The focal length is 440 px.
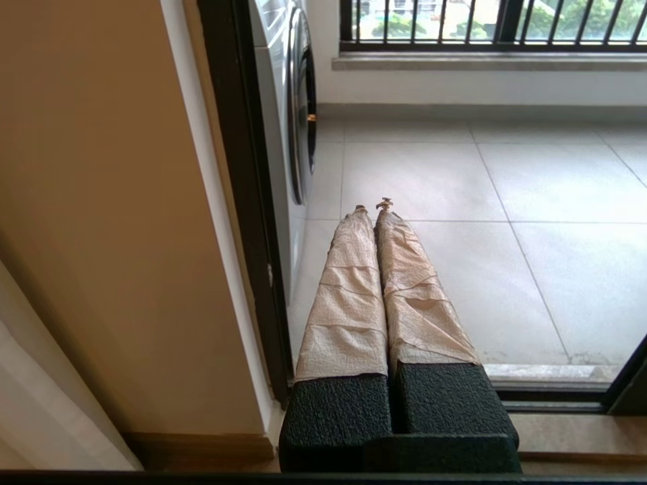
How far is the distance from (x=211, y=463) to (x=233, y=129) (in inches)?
28.86

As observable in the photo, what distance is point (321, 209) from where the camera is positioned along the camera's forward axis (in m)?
1.653

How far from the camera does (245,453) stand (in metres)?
0.928

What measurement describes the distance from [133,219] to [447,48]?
1889 mm

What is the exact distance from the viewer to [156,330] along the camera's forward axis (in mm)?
693

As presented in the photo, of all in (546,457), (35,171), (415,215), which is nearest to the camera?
(35,171)

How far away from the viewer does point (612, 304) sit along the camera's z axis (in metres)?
1.242

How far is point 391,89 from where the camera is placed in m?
2.047

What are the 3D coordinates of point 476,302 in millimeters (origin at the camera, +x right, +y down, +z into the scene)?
(451, 175, 1275)

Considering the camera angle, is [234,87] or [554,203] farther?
[554,203]

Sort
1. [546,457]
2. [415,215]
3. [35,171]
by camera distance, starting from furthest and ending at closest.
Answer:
1. [415,215]
2. [546,457]
3. [35,171]

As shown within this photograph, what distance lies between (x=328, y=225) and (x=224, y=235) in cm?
98.4

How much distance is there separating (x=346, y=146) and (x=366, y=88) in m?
0.309

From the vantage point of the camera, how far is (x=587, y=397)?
1017mm

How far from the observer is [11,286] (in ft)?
1.840

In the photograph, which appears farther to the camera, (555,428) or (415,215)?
(415,215)

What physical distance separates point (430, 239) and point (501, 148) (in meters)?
0.720

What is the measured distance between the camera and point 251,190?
0.606m

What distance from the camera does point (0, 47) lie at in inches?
16.90

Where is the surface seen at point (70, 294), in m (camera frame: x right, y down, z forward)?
(-0.368, 0.075, 0.643)

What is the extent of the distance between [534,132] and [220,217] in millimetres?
1870

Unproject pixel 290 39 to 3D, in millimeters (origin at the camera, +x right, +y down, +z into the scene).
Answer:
(-73, -457, 990)

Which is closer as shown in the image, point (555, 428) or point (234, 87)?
point (234, 87)
